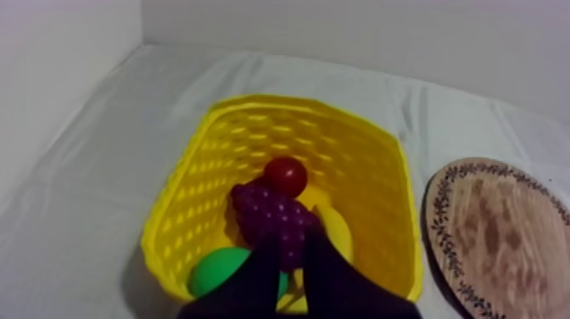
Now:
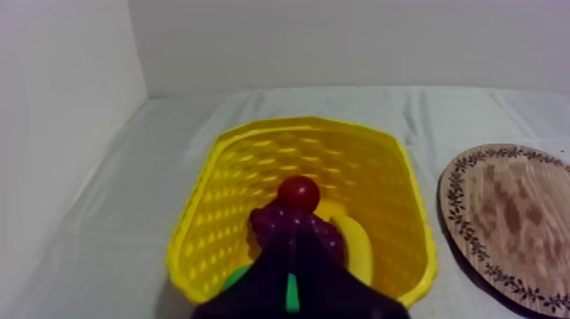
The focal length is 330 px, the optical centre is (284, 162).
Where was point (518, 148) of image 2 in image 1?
[509, 168]
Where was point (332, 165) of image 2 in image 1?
[325, 152]
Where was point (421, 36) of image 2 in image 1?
[434, 32]
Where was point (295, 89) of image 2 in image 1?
[295, 59]
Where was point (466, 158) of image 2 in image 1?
[457, 167]
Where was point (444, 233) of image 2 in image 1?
[424, 242]
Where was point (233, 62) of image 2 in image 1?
[237, 21]
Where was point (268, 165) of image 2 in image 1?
[259, 141]
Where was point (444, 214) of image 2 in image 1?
[428, 222]
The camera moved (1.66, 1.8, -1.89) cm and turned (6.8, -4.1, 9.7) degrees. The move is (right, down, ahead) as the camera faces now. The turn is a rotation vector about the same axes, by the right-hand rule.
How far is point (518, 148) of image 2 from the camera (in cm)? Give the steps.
Same point in image 1: (509, 168)
Lens distortion: too large to triangulate
Estimated depth ≈ 43.4 cm
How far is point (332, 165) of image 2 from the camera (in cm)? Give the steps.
Same point in image 1: (325, 152)
Lens distortion: small
Without the rotation = (325, 152) rotated by (-6.8, 4.1, -9.7) degrees = (350, 182)
Parallax in x = 350 - 332 = 18 px
Pixels from centre = 350 - 284 = 66 px
Depth = (focal length · move right - pixels from centre · move ahead) / parallax = (330 · 1.66 - 66 · (-1.89)) / 18 = (547.8 - (-124.74)) / 18 = 672.54 / 18 = 37.4 cm
